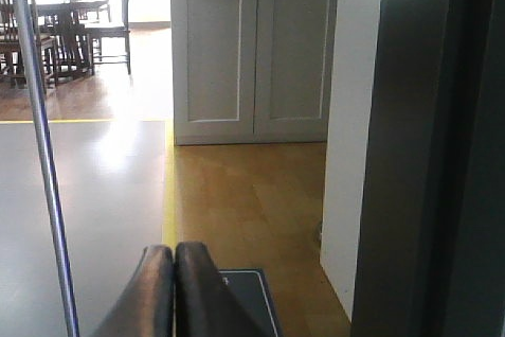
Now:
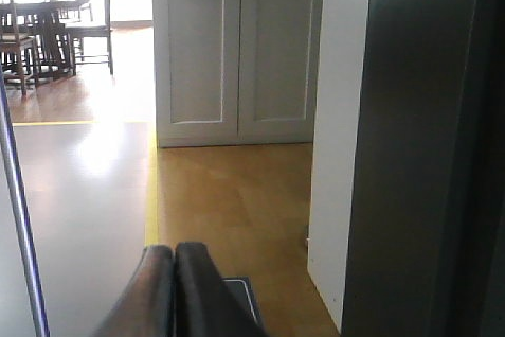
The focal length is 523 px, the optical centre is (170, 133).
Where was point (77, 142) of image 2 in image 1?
[96, 139]
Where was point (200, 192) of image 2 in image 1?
[216, 188]
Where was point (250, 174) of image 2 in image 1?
[265, 171]
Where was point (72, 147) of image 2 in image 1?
[91, 144]
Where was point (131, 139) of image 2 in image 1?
[149, 137]
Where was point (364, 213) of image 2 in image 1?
[374, 204]
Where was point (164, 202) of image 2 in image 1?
[181, 198]
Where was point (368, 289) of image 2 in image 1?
[377, 276]
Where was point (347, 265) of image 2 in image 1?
[358, 254]
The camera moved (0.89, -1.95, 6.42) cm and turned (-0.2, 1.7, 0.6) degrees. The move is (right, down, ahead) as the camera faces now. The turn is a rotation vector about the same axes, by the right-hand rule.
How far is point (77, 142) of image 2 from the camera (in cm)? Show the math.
Same point in image 1: (96, 139)
Lens distortion: small
With the camera's turn undone = (96, 139) rotated by (0.2, -1.7, -0.6) degrees = (80, 138)
Disparity in y = 138 - 142 = -4 px, too small to triangulate
Depth ≈ 300.2 cm
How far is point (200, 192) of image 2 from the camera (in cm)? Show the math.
Same point in image 1: (216, 188)
Lens distortion: small
With the camera's turn undone = (216, 188) rotated by (0.2, -1.7, -0.6) degrees = (201, 186)
Disparity in y = 186 - 192 = -6 px, too small to triangulate
Depth ≈ 232.9 cm
